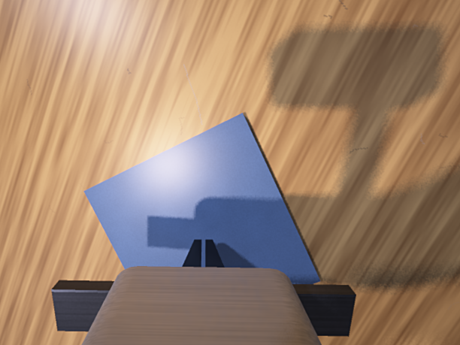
Q: Work out how far left or right point <429, 134> is from the claw. (Unit: centimetres) No need to be exact.
A: 12 centimeters right
Q: What move in the plane at right angles to the fingers makes the tool tip face point <425, 178> head-on, in centimetres? No need to be exact.
A: 12 centimeters right / 3 centimeters up
Q: Distance of the tile at <204, 205> from the gripper fingertips, in centimetres? No need to be exact.
A: 2 centimeters
